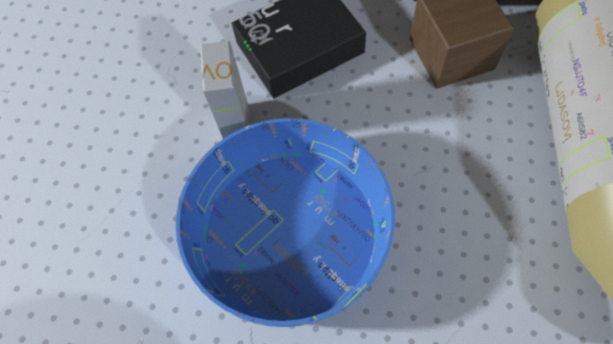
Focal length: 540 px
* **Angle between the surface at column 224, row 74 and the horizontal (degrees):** 0 deg
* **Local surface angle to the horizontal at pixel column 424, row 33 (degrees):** 90 deg
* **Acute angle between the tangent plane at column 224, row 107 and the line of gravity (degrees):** 0 deg
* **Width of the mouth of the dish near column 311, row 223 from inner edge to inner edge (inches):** 3.7 inches
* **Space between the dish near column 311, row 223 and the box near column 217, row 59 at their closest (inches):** 0.2 inches
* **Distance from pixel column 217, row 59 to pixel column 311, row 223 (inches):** 3.5 inches
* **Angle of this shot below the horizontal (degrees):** 65 deg
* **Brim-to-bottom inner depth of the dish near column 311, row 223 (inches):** 1.0 inches
